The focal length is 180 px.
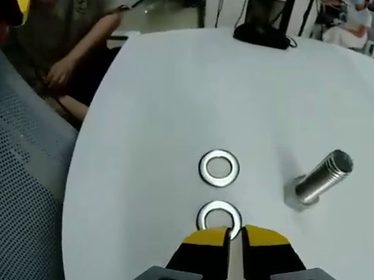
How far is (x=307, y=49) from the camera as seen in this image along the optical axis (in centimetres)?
29.7

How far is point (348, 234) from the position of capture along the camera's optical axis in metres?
0.101

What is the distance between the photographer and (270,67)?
9.83 inches

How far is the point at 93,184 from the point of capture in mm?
163

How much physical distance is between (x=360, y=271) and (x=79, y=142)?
1.104 feet

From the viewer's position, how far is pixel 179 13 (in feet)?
8.649

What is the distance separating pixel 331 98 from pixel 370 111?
0.300 feet

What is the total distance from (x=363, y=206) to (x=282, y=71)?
226 mm

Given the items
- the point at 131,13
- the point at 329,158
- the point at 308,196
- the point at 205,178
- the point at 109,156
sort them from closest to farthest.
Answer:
the point at 329,158
the point at 308,196
the point at 205,178
the point at 109,156
the point at 131,13

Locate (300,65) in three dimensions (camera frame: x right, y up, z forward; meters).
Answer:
(0.190, 0.135, 0.254)

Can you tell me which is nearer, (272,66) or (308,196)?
(308,196)

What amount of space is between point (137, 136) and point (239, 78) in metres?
0.154

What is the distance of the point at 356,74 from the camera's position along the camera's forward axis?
0.247 meters

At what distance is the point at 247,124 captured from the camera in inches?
7.33

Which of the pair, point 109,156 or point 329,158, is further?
point 109,156

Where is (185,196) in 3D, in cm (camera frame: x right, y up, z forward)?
(-0.3, -4.7, 14.9)

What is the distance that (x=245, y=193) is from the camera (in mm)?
144

